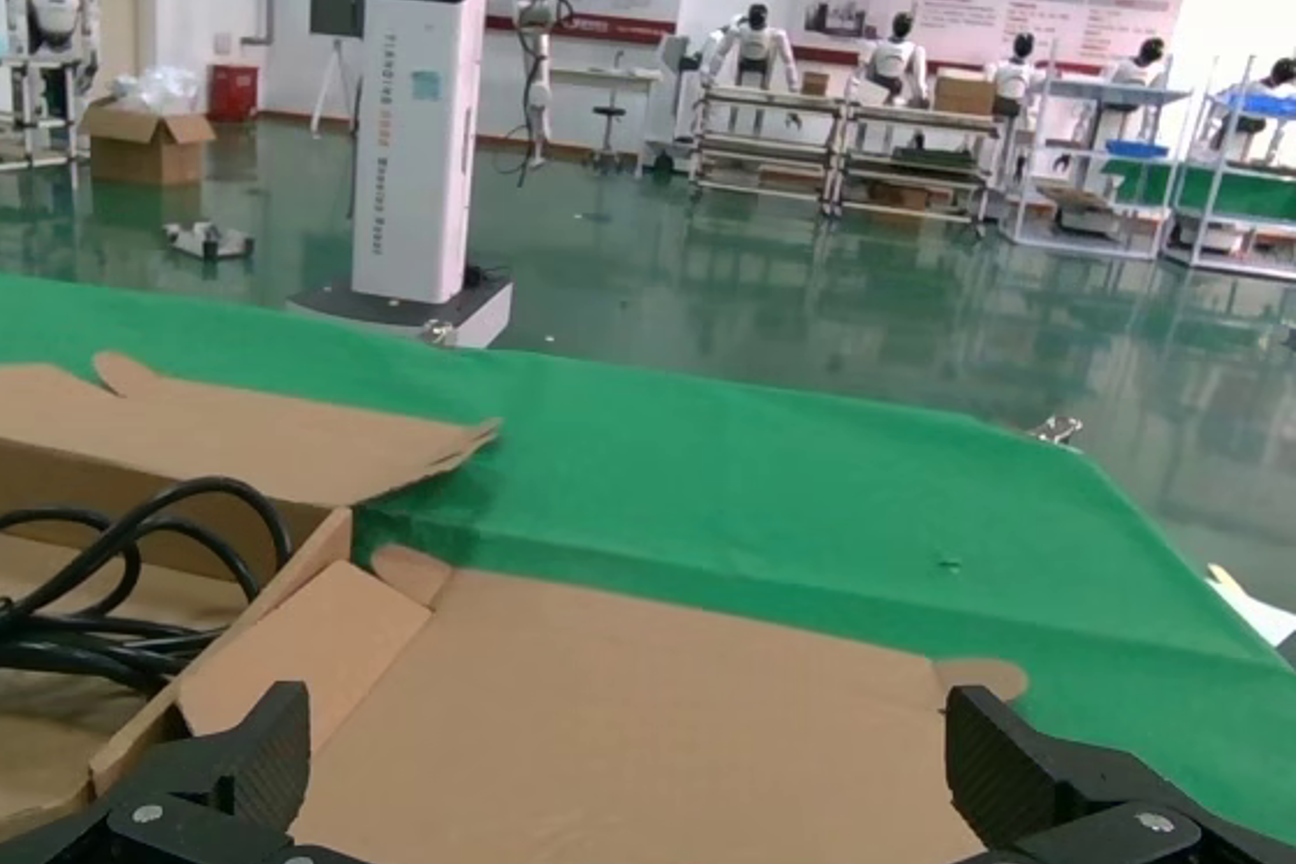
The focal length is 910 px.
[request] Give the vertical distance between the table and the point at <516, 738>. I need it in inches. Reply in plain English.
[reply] It's 0.7 inches up.
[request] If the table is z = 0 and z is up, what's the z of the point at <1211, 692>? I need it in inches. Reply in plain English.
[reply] Its height is 0.0 inches.
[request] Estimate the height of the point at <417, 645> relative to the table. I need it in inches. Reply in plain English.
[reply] Its height is 0.6 inches.
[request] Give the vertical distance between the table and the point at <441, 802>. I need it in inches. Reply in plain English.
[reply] It's 1.3 inches up.
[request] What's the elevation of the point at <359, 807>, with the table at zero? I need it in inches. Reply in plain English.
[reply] It's 1.6 inches up.
